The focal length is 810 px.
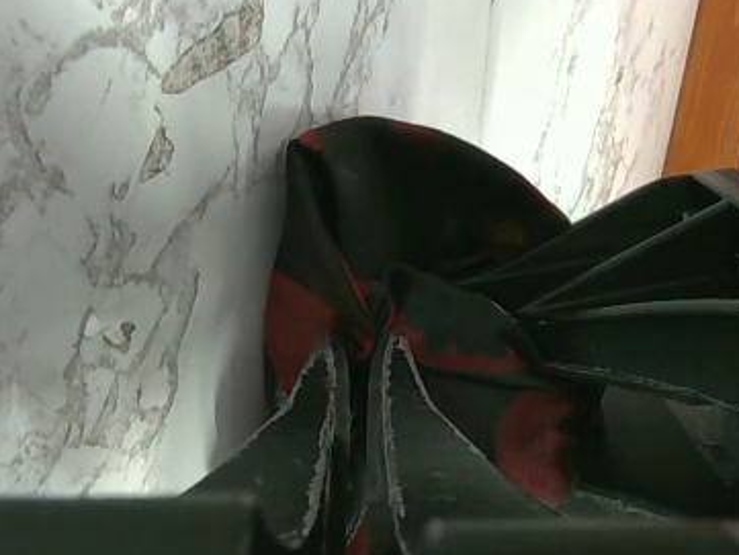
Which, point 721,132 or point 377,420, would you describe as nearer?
point 377,420

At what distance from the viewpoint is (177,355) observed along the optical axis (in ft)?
0.476

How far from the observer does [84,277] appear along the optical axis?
0.395 feet

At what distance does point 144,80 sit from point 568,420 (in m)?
0.104

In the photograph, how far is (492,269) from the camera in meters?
0.187

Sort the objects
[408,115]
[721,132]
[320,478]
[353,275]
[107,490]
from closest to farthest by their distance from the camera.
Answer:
[320,478] → [107,490] → [353,275] → [408,115] → [721,132]

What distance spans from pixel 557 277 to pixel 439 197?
3.2 cm

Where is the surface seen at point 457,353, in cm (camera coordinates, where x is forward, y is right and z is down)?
(15.6, 1.7, 1.5)

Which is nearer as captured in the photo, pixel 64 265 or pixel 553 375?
pixel 64 265

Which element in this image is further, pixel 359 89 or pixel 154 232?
pixel 359 89

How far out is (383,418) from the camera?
10.4 centimetres

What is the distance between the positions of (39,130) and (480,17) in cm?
14.2

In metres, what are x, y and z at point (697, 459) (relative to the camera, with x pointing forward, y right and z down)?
(0.166, 0.068, 0.038)

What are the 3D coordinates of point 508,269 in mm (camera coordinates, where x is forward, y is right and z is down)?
(182, 32, -2)

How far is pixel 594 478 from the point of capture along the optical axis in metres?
0.165

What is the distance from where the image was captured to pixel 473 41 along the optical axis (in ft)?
0.716

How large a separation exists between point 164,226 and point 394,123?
6.2 centimetres

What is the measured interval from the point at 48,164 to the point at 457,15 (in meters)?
0.128

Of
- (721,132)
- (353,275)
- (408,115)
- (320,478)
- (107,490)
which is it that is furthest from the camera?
(721,132)

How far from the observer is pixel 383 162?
17.3 centimetres

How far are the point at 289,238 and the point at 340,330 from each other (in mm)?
22

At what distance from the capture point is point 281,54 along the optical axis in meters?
0.146

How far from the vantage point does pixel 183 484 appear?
15.9 centimetres
